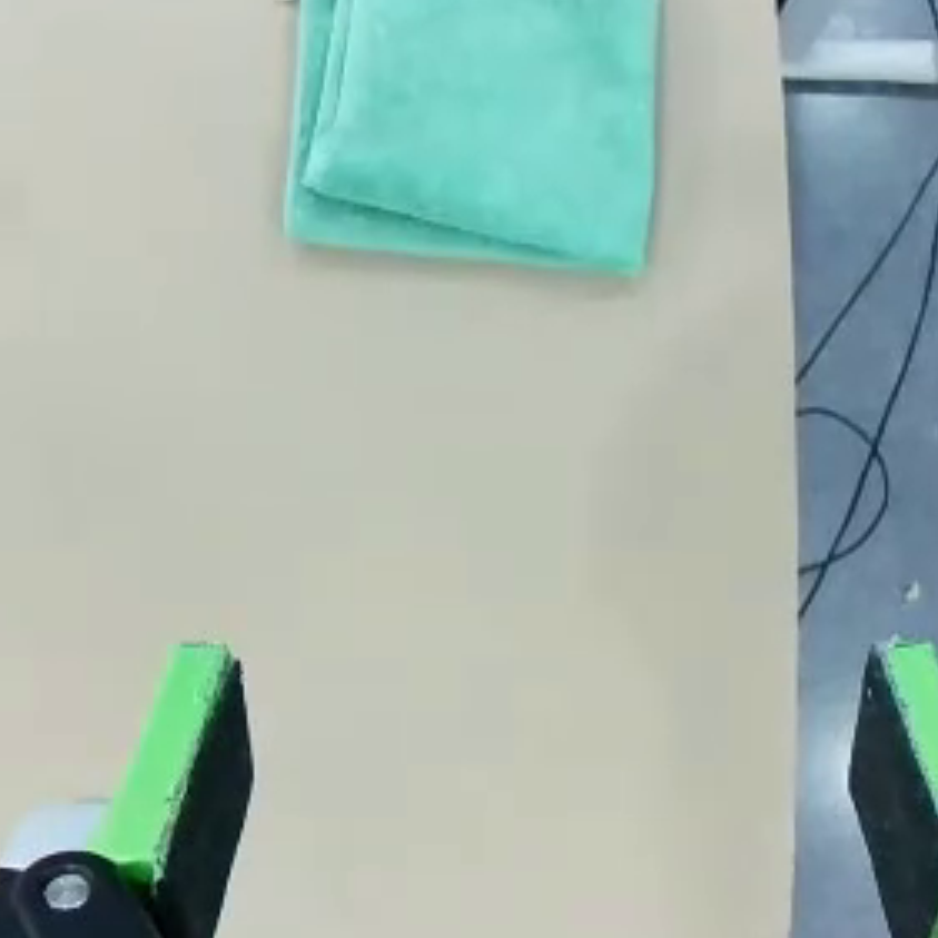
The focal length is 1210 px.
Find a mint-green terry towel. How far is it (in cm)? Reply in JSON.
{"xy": [472, 105], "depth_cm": 58.4}
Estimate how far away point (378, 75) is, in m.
0.59
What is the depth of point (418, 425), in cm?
58.6
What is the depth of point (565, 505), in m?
0.58
